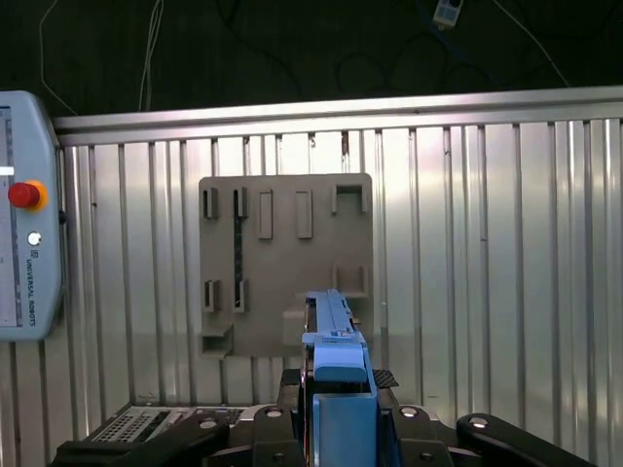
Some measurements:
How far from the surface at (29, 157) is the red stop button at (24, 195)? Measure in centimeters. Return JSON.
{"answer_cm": 5.1}
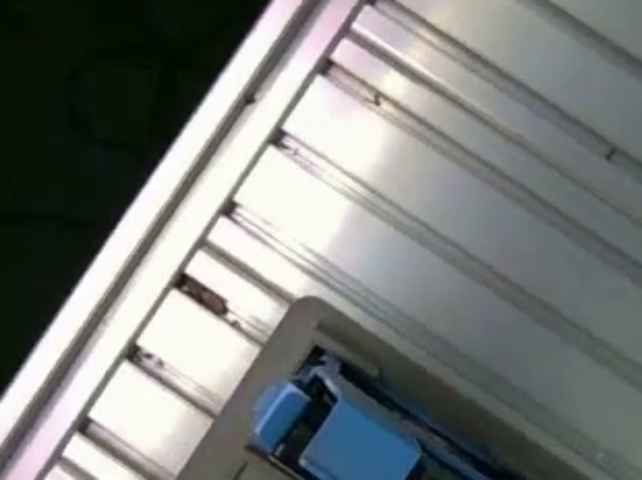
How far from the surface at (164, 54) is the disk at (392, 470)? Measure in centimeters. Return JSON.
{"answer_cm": 110.4}
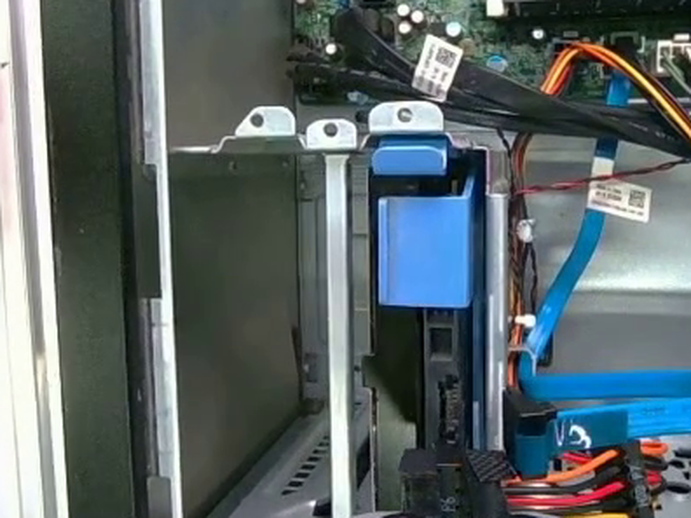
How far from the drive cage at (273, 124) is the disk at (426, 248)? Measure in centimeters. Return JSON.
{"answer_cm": 4.7}
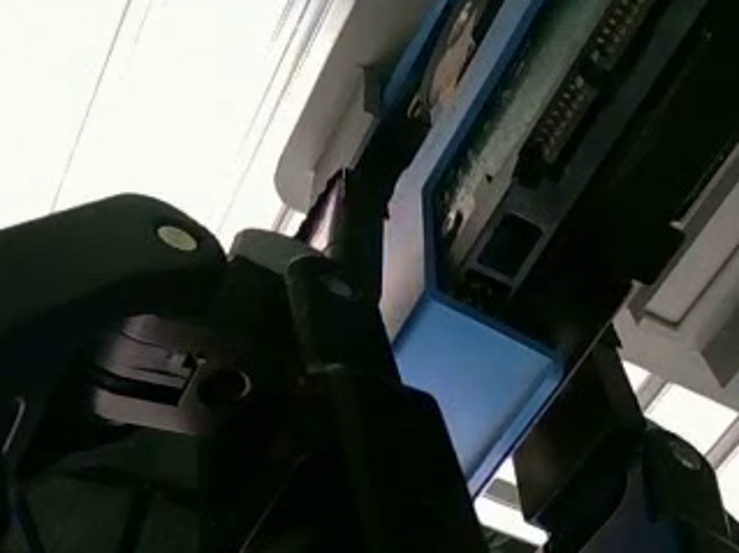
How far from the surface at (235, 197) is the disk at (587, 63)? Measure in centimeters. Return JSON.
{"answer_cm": 18.4}
